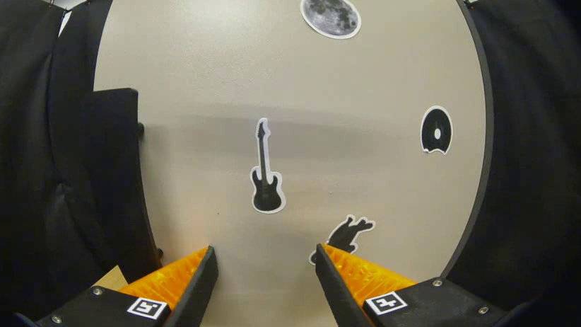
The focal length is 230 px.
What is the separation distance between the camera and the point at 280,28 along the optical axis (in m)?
0.144

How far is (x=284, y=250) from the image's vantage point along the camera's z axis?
0.564 ft

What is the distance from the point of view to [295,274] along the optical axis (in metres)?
0.179

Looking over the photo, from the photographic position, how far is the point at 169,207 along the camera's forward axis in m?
0.144

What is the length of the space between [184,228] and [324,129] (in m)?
0.134

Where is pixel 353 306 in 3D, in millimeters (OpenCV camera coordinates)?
(32, 77, 84)

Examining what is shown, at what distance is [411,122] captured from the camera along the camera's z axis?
186 millimetres

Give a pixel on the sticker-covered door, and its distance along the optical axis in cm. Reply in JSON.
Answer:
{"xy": [302, 98], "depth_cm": 15.6}

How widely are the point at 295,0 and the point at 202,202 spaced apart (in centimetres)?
19.8

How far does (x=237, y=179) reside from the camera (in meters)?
0.153

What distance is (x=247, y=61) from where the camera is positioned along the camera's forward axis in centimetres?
14.2

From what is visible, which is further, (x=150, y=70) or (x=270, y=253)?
(x=270, y=253)

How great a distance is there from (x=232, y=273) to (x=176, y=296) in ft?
0.267

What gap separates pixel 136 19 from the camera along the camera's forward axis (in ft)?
0.372

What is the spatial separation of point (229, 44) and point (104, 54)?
10.5cm

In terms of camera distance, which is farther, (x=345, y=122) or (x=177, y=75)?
(x=345, y=122)

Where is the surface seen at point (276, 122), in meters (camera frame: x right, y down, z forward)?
(-0.010, -0.032, 0.154)
